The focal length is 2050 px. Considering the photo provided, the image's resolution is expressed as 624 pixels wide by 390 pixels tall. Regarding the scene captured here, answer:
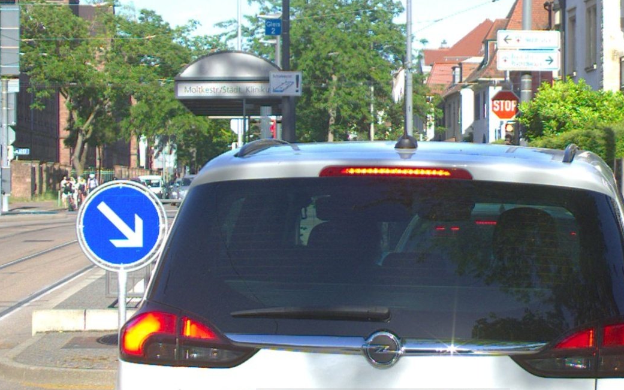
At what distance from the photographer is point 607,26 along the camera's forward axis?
229 feet

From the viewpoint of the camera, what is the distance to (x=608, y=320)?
18.9ft

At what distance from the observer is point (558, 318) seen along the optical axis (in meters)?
5.79

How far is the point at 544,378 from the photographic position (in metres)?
5.82

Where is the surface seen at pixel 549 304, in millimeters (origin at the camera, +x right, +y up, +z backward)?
(671, -304, -5764)

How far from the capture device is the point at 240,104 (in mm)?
35646

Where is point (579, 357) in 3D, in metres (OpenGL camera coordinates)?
(0.75, -0.45, -5.76)

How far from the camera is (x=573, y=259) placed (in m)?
5.87

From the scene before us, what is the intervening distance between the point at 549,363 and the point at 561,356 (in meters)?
0.06

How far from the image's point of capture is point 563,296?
574 centimetres

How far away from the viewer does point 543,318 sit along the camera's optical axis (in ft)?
19.1

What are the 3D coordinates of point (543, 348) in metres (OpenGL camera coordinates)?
(0.66, -0.44, -5.82)

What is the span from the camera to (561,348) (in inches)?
224
